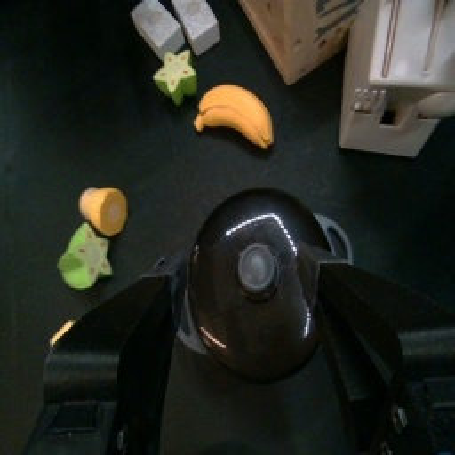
Q: Distance, the orange cup at (103, 210) to the green star at (175, 75)?
A: 0.138 meters
Q: How wide should I open the fingers to get around the orange cup at (103, 210)?
A: 0.047 meters
Q: To grasp the green star at (175, 75), what opening width is needed?
A: 0.046 meters
Q: In this picture, how far from the camera is the banana at (237, 116)?
A: 0.293 meters
Q: From the camera's point of view, which is nearer: the pot lid at (258, 278) or the green star at (175, 75)?
A: the pot lid
